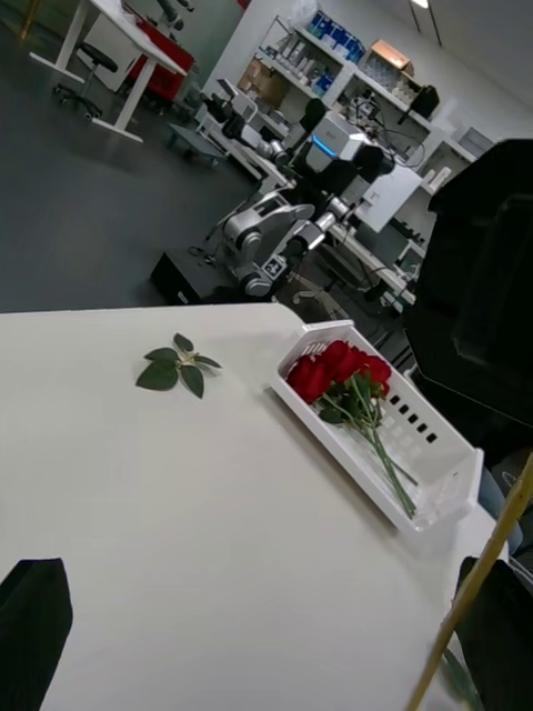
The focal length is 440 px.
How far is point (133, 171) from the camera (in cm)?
359.7
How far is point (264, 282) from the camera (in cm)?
239.2
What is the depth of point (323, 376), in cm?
73.0
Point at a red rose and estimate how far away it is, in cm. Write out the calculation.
Pixel: (310, 379)
Opposite edges: (295, 363), (325, 393)
Size in pixels = √((325 − 295)² + (393 − 363)²) = 42 px
Physical size ≈ 7.3 cm
Distance = focal length × physical size / size in pixels = 440 × 7.3 / 42 = 76.5 cm
